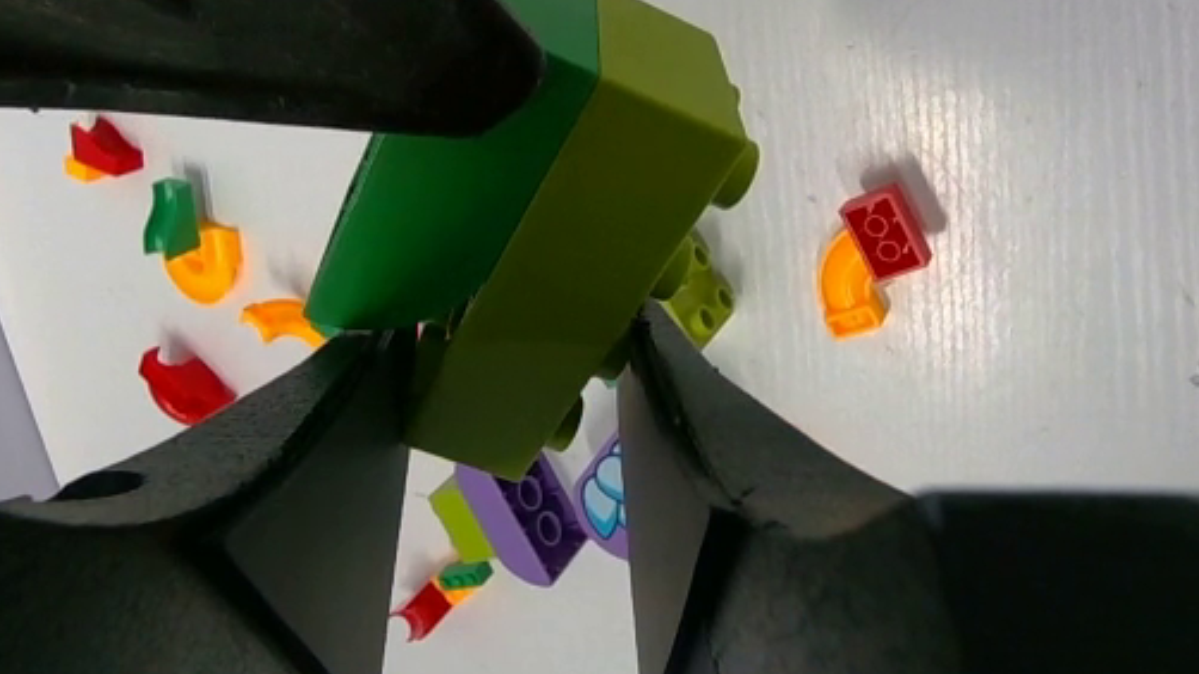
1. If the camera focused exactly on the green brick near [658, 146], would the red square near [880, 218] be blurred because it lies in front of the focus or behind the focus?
behind the focus
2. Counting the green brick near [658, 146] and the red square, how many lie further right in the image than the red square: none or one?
none
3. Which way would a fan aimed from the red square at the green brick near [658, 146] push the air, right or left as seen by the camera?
left
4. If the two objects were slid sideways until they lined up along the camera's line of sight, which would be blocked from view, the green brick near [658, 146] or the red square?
the red square
